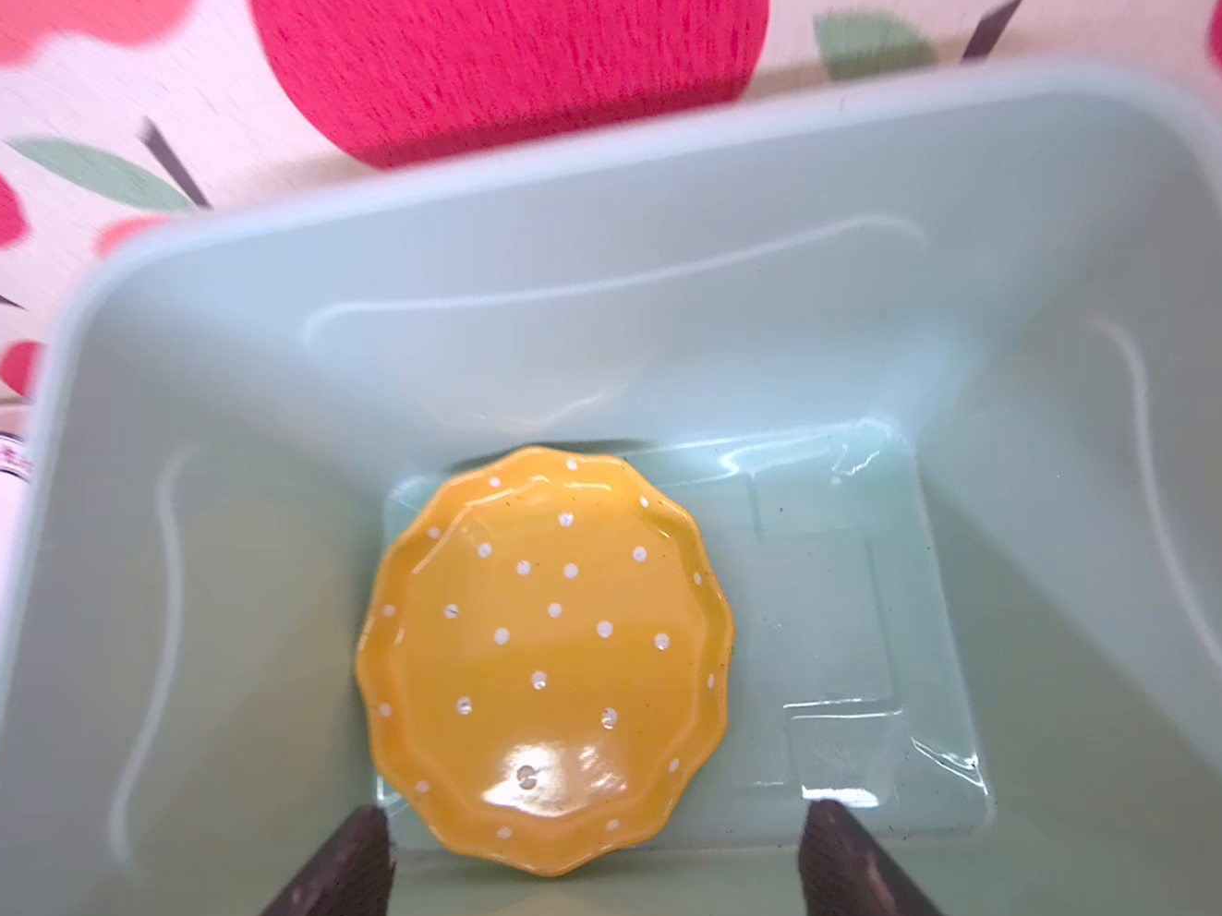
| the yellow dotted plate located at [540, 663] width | 0.190 meters |
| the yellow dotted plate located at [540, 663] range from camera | 0.321 meters |
